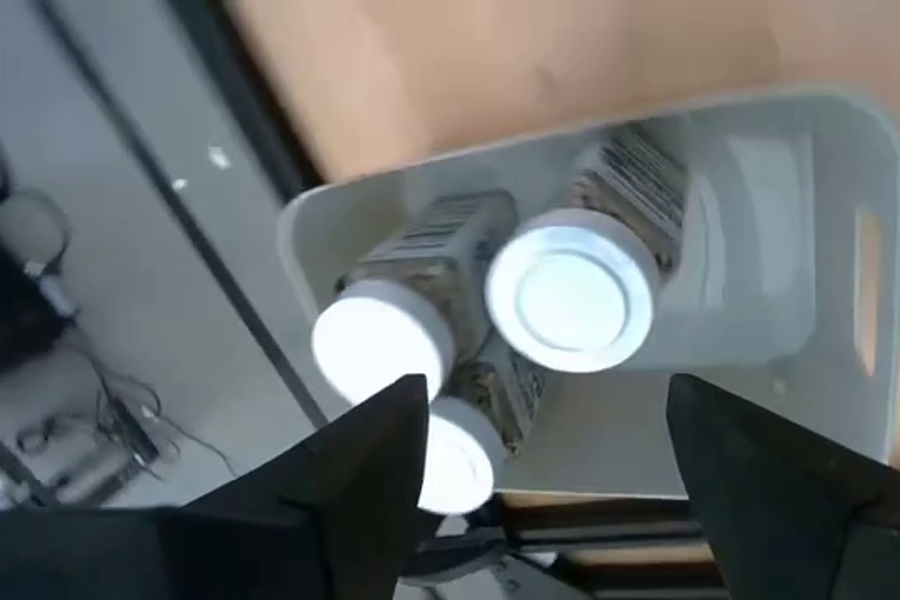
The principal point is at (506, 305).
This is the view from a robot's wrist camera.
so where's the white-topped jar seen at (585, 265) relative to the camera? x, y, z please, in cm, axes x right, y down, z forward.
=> (2.1, -1.0, 14.1)
